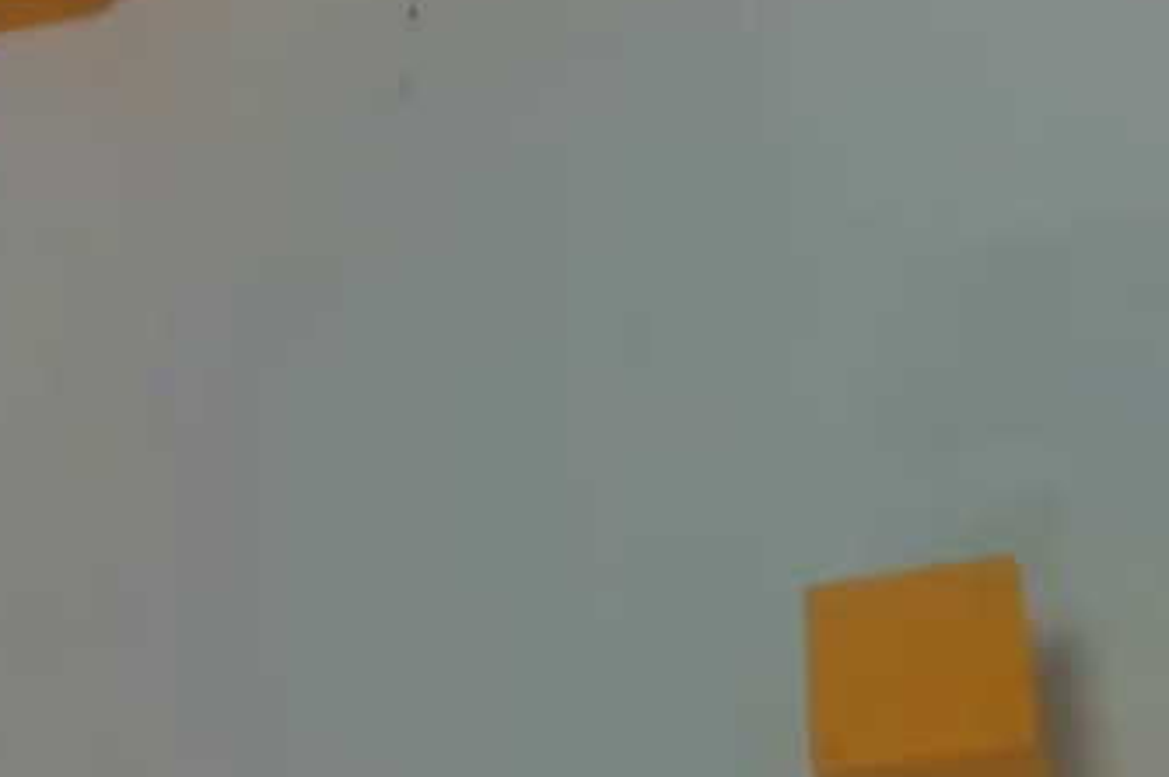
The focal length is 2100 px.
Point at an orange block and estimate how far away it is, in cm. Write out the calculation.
Pixel: (929, 754)
Opposite edges: (811, 732), (1036, 698)
Span in the image = √((1036 - 811)² + (732 - 698)²) = 228 px
Real span ≈ 3.5 cm
Depth = focal length · real span / span in the image = 2100 · 3.5 / 228 = 32.2 cm
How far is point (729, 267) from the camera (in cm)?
43.4
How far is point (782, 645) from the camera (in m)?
0.374
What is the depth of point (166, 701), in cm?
38.5
